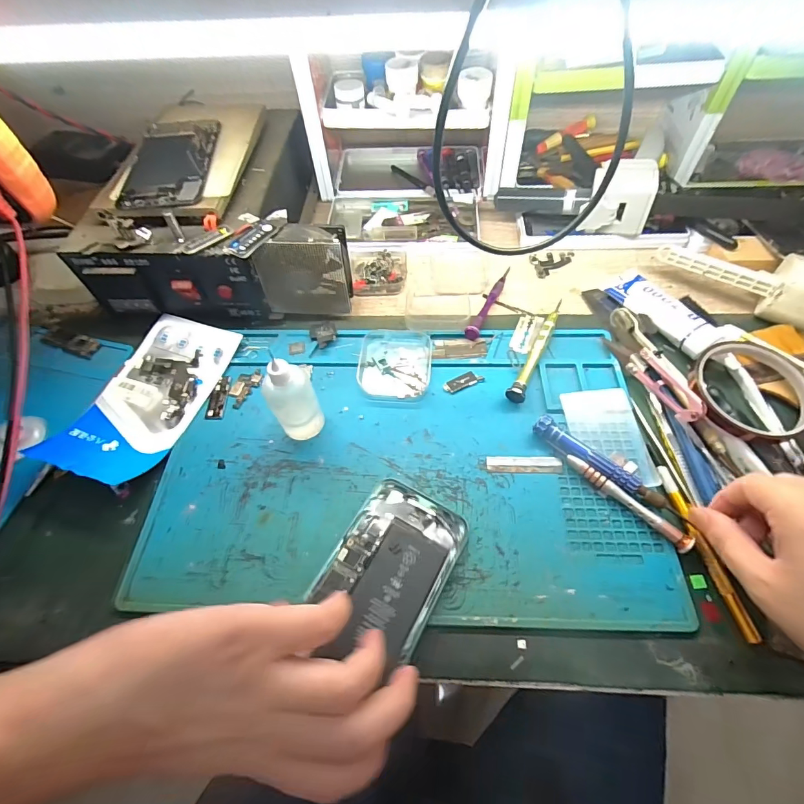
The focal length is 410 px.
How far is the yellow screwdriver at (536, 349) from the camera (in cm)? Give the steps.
Opposite edges: (559, 301), (515, 403)
True span across the view ≈ 9.9 cm
Apparent span = sqrt((559 - 515)^2 + (403 - 301)^2) = 111 px
Depth = focal length * true span / apparent span = 410 * 9.9 / 111 = 36.6 cm
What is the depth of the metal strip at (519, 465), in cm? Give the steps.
Opposite edges: (485, 464), (562, 464)
True span across the view ≈ 5.9 cm
Apparent span = 562 - 485 = 77 px
Depth = focal length * true span / apparent span = 410 * 5.9 / 77 = 31.4 cm
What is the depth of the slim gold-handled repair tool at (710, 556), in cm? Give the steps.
Opposite edges: (660, 466), (756, 645)
True span across the view ≈ 13.7 cm
Apparent span = sqrt((756 - 660)^2 + (645 - 466)^2) = 203 px
Depth = focal length * true span / apparent span = 410 * 13.7 / 203 = 27.7 cm
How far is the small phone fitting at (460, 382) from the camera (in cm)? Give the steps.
Opposite edges: (445, 391), (482, 376)
True span across the view ≈ 3.5 cm
Apparent span = sqrt((482 - 445)^2 + (391 - 376)^2) = 40 px
Depth = focal length * true span / apparent span = 410 * 3.5 / 40 = 35.9 cm
